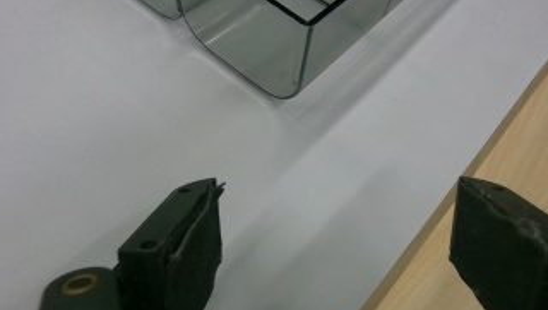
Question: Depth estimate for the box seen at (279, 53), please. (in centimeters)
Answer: 12.9 centimeters

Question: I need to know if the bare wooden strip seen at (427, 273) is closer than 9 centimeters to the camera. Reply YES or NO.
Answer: NO

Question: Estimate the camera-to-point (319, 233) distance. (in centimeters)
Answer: 12.5 centimeters

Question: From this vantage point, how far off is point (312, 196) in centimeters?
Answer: 13.2 centimeters

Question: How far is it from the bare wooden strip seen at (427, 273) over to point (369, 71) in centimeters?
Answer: 8.9 centimeters

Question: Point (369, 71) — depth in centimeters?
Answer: 16.4 centimeters

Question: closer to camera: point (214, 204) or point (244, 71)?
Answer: Point (214, 204)

